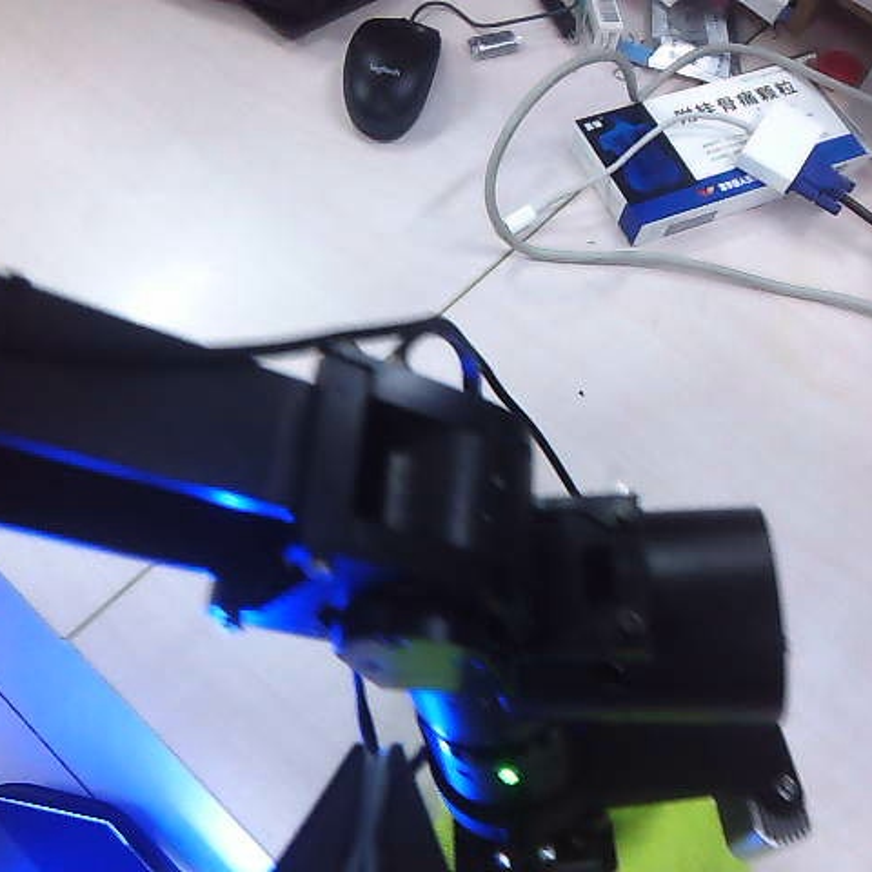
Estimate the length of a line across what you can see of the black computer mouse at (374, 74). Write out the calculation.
Actual span: about 5.8 cm
Edge pixels: (344, 67), (429, 88)
Span in pixels = sqrt((429 - 344)^2 + (88 - 67)^2) = 88 px
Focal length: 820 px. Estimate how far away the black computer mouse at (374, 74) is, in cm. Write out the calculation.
Distance = focal length * actual span / span in pixels = 820 * 5.8 / 88 = 54.0 cm
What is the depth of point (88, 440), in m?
0.140
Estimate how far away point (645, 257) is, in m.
0.545
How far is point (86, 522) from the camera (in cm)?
14.9
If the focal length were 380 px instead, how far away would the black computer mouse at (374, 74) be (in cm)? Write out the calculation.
Distance = focal length * actual span / span in pixels = 380 * 5.8 / 88 = 25.0 cm
